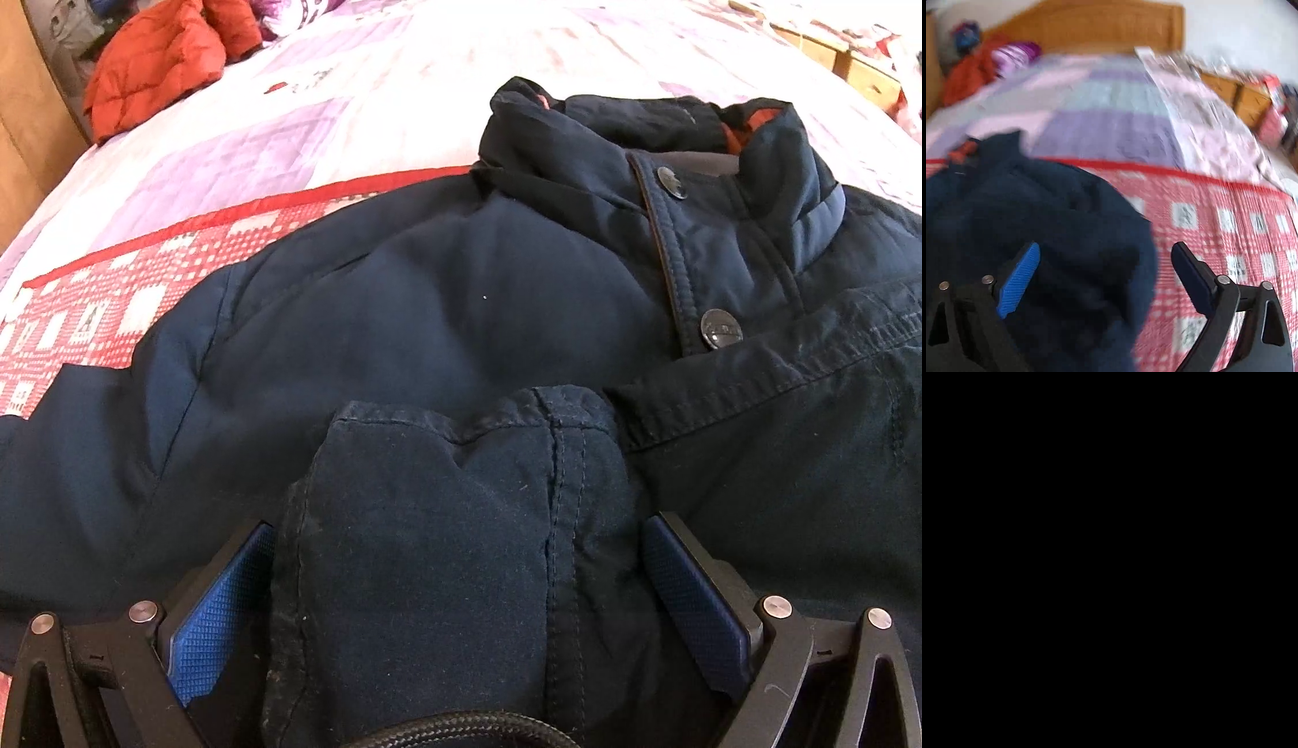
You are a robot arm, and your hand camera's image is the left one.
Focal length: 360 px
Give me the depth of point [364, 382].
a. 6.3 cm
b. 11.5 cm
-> b
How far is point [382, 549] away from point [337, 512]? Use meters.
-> 0.015 m.
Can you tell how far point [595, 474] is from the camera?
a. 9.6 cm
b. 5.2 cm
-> a
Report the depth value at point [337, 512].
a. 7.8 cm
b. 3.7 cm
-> a
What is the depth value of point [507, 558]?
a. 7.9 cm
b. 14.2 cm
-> a
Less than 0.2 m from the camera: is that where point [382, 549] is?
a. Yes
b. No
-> a
